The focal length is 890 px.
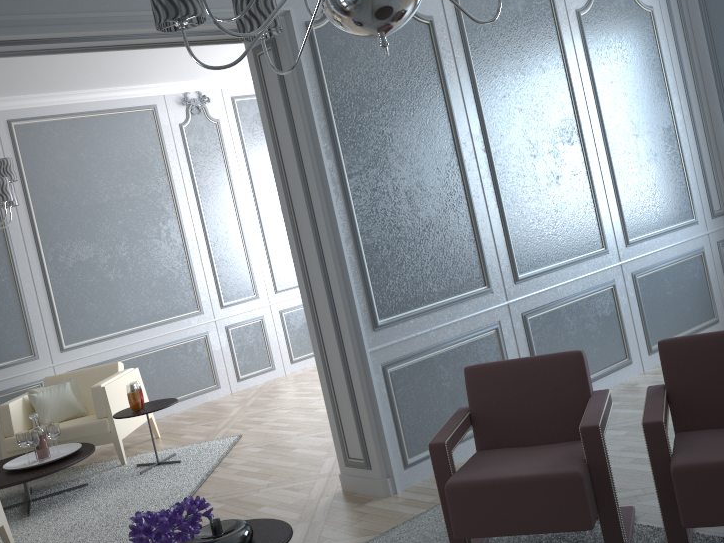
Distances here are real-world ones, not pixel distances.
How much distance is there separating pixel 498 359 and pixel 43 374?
380 centimetres

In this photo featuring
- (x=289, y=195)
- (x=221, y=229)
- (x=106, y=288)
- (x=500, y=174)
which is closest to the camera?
(x=289, y=195)

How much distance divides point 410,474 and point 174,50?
376 centimetres

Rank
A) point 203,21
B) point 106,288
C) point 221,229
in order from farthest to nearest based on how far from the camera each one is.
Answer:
1. point 221,229
2. point 106,288
3. point 203,21

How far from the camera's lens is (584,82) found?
526cm

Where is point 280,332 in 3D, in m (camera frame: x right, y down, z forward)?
(-0.75, 0.56, 8.10)

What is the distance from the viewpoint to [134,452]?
6.17m

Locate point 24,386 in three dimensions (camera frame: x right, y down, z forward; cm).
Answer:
(-254, 87, 660)

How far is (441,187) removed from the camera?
4436 millimetres

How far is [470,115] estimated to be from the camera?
15.1 ft

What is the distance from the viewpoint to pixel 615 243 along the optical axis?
5.30 m

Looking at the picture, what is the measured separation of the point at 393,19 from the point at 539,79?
3.25 metres

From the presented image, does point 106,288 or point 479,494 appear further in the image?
point 106,288

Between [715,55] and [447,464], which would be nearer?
[447,464]

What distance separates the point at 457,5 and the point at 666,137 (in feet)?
13.1

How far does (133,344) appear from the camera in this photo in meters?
7.19

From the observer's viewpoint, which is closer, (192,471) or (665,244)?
(192,471)

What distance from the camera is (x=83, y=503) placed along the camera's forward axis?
5.03 m

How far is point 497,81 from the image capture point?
15.7 ft

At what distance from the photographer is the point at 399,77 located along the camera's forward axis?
170 inches

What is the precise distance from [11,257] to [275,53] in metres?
3.59

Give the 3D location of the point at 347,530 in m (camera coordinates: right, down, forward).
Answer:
(-0.06, 1.08, 3.73)

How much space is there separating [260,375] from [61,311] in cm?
190
